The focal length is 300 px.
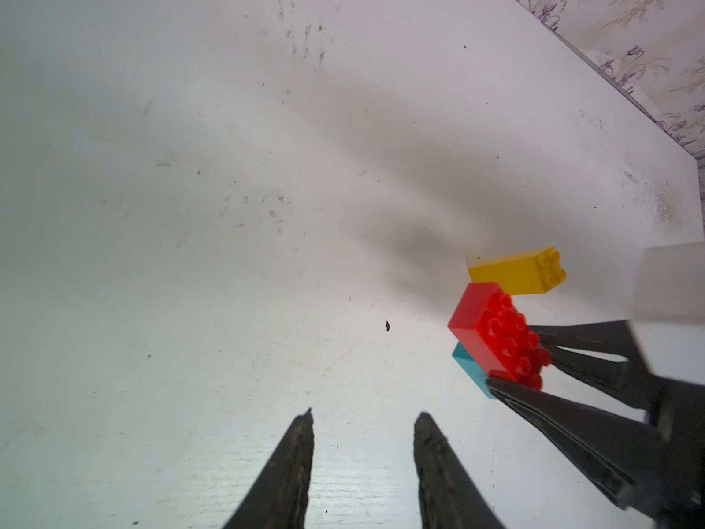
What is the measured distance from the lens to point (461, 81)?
356mm

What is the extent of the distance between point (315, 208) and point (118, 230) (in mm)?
139

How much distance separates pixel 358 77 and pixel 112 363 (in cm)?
30.2

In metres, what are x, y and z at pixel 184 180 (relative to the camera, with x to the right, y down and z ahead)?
(-0.125, -0.059, 0.225)

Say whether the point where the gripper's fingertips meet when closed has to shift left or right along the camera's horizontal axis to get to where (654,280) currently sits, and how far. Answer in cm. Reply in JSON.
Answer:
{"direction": "right", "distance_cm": 8.7}

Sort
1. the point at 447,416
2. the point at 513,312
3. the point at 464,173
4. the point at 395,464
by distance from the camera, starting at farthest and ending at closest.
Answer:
the point at 464,173, the point at 447,416, the point at 395,464, the point at 513,312

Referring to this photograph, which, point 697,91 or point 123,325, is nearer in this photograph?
point 123,325

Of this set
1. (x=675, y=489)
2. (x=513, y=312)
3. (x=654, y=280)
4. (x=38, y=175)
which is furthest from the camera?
(x=38, y=175)

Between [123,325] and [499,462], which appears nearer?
[123,325]

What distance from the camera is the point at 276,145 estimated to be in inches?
10.06

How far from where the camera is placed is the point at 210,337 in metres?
0.22

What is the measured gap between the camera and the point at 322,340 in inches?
9.78

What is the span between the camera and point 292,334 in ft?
0.79

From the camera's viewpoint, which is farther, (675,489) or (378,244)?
(378,244)

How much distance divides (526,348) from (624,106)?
0.61 m

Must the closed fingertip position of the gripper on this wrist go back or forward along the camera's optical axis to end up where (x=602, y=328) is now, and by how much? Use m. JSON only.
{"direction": "forward", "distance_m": 0.065}

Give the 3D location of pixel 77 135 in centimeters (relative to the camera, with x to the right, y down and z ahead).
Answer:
(-18.3, -8.1, 20.5)

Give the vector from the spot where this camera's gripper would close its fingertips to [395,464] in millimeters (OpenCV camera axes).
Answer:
(33, 113, 162)

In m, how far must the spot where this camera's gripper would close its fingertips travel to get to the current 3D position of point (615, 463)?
0.12

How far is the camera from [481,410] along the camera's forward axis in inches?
11.83

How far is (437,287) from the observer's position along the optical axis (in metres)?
0.30

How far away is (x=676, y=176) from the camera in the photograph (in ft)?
1.85

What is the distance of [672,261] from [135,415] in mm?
276

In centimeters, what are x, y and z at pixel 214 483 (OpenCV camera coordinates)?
(-9.4, 14.0, 20.8)

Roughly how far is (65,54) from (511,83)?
46.4 cm

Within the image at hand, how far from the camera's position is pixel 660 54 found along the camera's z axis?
496mm

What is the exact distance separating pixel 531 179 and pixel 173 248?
1.354 ft
